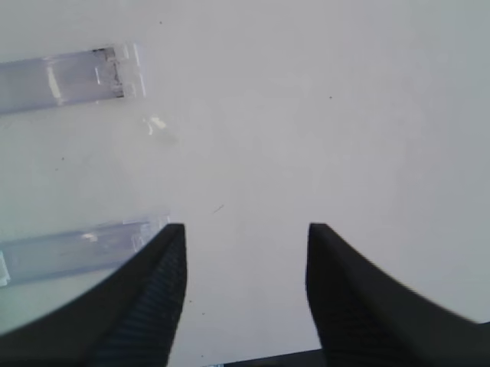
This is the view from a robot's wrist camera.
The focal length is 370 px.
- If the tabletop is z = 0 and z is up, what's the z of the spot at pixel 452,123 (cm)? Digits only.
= 0.0
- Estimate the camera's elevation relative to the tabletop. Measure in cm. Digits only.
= 27.4
